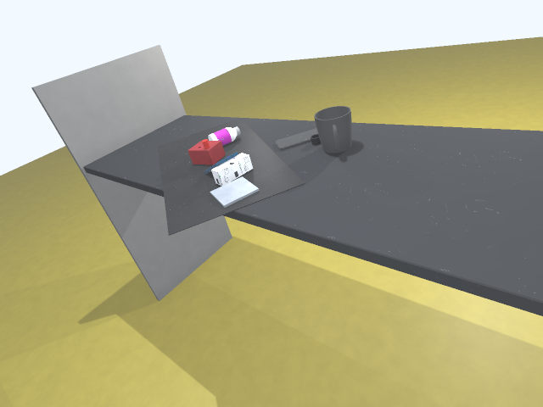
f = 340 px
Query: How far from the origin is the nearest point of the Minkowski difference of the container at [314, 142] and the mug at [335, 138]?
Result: 1.7 cm
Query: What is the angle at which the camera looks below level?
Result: 31°
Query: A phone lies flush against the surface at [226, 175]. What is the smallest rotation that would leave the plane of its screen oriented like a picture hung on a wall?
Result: 0°
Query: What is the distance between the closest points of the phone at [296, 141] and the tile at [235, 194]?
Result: 17.5 cm
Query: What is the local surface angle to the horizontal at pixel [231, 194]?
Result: 0°
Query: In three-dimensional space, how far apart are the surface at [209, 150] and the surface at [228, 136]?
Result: 14.4 cm
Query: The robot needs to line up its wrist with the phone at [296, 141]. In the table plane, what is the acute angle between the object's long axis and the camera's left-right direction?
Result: 12°
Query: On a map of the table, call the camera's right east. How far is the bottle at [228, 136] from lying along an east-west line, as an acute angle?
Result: 32°
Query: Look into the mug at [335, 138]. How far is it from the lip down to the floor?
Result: 9.4 cm
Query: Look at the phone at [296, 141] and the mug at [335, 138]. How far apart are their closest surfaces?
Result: 4.7 cm
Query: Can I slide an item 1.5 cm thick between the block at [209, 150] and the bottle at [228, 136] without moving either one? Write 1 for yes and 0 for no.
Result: 1
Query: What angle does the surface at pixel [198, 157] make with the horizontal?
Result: 90°
